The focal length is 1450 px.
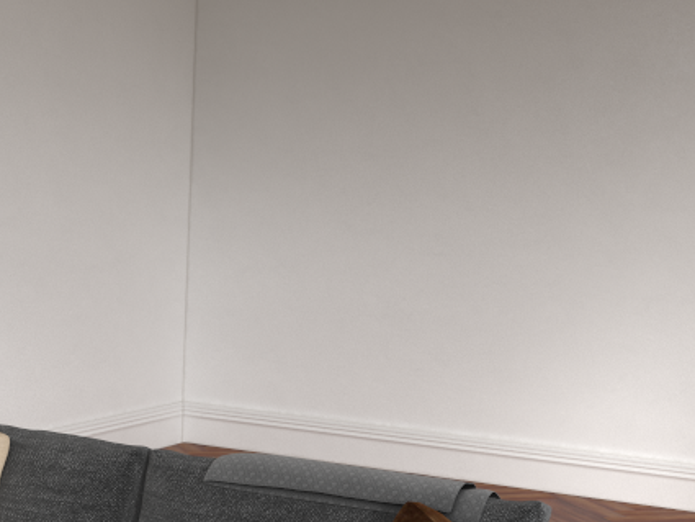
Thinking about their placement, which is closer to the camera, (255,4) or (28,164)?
(28,164)

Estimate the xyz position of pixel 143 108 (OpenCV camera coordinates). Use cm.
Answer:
(-110, -81, 788)

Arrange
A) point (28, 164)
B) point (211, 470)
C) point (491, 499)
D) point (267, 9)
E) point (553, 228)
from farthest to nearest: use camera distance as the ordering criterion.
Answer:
point (267, 9) > point (553, 228) > point (28, 164) > point (211, 470) > point (491, 499)

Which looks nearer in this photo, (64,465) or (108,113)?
(64,465)

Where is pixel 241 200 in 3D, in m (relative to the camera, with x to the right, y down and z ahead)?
(-0.60, -0.34, 8.24)

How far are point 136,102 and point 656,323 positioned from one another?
295 centimetres

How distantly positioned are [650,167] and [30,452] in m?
4.21

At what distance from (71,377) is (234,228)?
55.3 inches

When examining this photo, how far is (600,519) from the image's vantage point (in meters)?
6.90

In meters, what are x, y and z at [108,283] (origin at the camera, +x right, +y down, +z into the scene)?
(-1.26, 0.12, 7.66)

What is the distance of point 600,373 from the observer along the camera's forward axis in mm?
7413

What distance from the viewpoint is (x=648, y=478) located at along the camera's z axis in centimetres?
730

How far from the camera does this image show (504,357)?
762cm

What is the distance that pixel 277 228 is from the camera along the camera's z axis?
26.7ft

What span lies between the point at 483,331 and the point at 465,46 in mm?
1471

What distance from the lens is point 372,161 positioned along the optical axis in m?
7.91

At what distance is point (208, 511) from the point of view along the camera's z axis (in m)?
3.69

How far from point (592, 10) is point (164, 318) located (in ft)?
9.32

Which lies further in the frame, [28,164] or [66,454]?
[28,164]

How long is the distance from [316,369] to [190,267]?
977mm

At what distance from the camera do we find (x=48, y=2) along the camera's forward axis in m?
7.07

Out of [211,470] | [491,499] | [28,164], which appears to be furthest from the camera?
[28,164]

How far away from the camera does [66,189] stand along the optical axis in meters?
7.27
